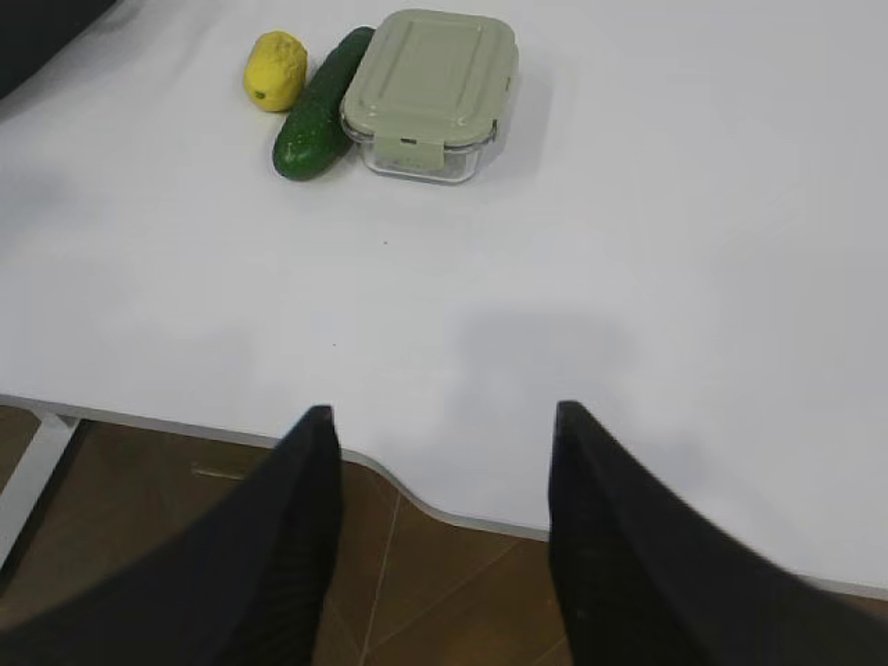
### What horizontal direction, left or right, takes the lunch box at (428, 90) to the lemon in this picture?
left

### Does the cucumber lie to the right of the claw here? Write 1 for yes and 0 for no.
0

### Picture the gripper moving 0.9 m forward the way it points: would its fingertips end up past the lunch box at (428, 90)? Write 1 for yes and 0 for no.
1

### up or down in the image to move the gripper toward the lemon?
up

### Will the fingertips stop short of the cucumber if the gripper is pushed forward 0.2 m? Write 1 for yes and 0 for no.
1

